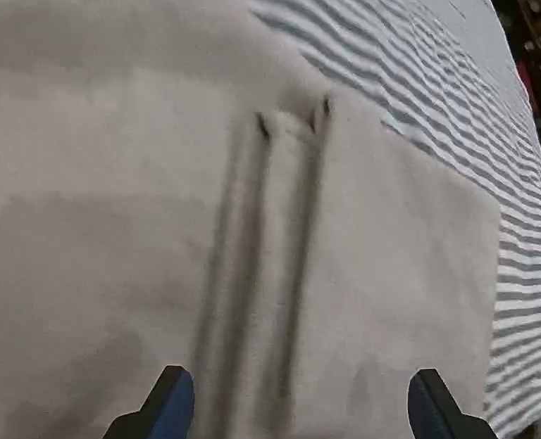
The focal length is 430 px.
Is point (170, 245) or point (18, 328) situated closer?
point (18, 328)

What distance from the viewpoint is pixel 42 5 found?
5.03 inches

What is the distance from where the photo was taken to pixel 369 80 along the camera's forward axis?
0.282 meters

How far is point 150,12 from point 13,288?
11.8 centimetres

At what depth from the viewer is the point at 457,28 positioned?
50.5 centimetres

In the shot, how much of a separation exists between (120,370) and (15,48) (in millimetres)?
117

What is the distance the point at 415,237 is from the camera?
0.222m

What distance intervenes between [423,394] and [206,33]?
168 mm

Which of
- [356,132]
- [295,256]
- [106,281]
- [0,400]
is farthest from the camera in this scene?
[356,132]

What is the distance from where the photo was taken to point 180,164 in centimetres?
16.7

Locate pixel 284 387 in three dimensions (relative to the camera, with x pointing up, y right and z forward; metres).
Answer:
(-0.062, 0.005, 0.154)

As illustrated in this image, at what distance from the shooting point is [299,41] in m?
0.238

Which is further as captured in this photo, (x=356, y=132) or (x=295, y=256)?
(x=356, y=132)

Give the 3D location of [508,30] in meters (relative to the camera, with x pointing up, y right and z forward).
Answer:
(0.905, 1.076, 1.663)

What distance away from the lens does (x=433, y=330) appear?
0.218 meters

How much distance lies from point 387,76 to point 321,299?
7.97 inches

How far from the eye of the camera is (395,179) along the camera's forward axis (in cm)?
22.1

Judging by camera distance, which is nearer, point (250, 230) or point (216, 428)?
point (216, 428)

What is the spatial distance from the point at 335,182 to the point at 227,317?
0.076 metres

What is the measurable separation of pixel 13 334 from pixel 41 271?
0.022 metres

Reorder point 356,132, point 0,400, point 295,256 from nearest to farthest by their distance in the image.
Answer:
point 0,400 < point 295,256 < point 356,132

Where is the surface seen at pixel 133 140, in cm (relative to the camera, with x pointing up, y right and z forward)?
(3.0, -5.1, 15.5)

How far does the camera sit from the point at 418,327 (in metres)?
0.210
